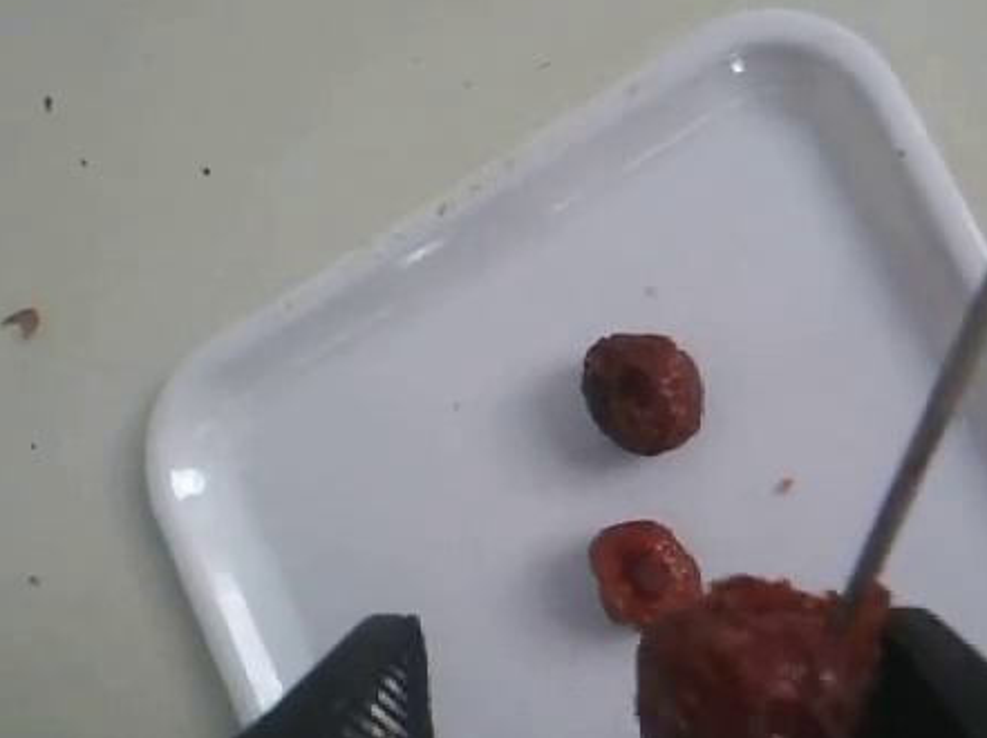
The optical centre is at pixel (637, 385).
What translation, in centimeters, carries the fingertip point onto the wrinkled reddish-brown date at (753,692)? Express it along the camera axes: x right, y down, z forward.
[0.9, -0.5, -1.6]
